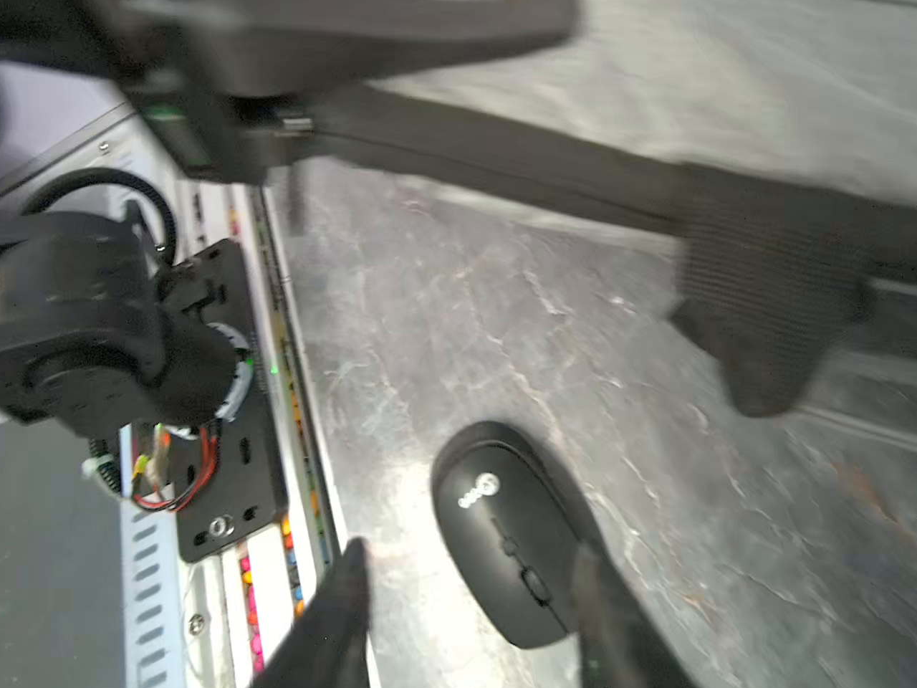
Q: distance from fingertips to the dark mouse near (509, 532)? No need to be exact. Write numbers in words.
A: six inches
